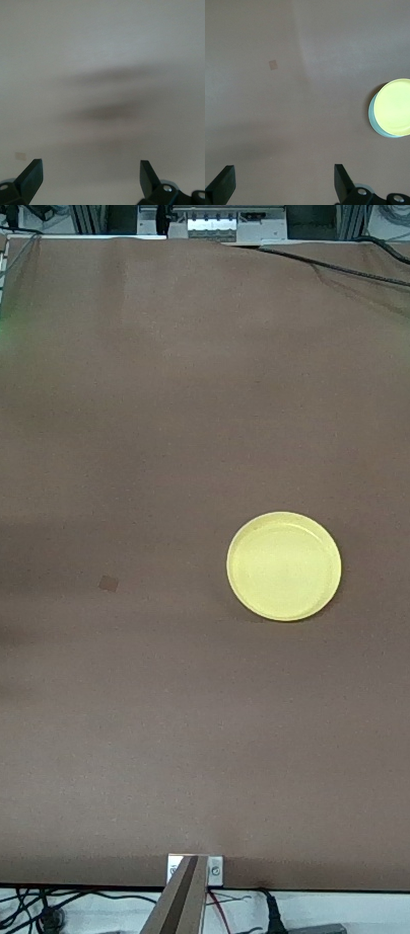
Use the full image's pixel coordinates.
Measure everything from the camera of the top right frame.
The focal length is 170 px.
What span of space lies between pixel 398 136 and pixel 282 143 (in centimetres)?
39.5

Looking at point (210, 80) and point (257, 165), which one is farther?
point (257, 165)

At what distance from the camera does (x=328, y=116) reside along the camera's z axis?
1.897ft

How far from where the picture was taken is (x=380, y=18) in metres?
0.564

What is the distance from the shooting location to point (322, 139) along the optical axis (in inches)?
22.94

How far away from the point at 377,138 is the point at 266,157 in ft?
1.289

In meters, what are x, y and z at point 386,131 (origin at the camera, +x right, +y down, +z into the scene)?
(0.256, 0.095, 0.561)

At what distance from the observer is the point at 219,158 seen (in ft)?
1.843

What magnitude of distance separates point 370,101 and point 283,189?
43.6cm

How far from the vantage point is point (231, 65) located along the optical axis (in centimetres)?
54.0

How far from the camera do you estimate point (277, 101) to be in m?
0.561

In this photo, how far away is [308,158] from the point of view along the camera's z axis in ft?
1.917

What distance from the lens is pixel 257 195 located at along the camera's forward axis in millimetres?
582

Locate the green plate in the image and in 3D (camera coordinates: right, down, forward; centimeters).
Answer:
(402, 107), at (31.4, 1.5, 57.9)

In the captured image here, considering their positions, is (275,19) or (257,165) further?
(257,165)

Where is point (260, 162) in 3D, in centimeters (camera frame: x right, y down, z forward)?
(-16.6, 21.0, 57.3)
